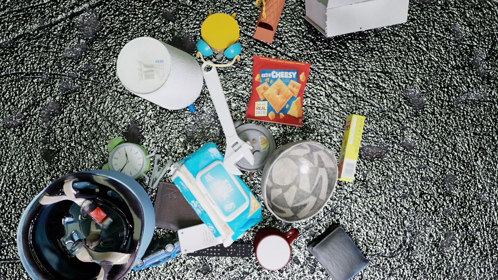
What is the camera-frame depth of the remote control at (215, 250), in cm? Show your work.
Opposite edges: (187, 253), (251, 255)
Physical span across the view ~ 14.0 cm
Span in pixels = sqrt((251 - 187)**2 + (255 - 253)**2) = 64 px
Focal length ~ 360 px
Depth = focal length * physical span / span in pixels = 360 * 14.0 / 64 = 78.8 cm
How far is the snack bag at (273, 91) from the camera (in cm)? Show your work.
Opposite edges: (282, 59), (273, 123)
Physical span across the view ~ 14.4 cm
Span in pixels = sqrt((282 - 273)**2 + (123 - 59)**2) = 65 px
Depth = focal length * physical span / span in pixels = 360 * 14.4 / 65 = 79.8 cm
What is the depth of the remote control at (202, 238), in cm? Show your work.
Opposite edges: (180, 247), (221, 237)
Physical span across the view ~ 9.1 cm
Span in pixels = sqrt((221 - 180)**2 + (247 - 237)**2) = 42 px
Depth = focal length * physical span / span in pixels = 360 * 9.1 / 42 = 78.0 cm
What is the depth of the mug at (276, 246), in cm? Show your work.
Opposite edges: (254, 237), (297, 237)
Physical span across the view ~ 9.0 cm
Span in pixels = 297 - 254 = 43 px
Depth = focal length * physical span / span in pixels = 360 * 9.0 / 43 = 75.3 cm
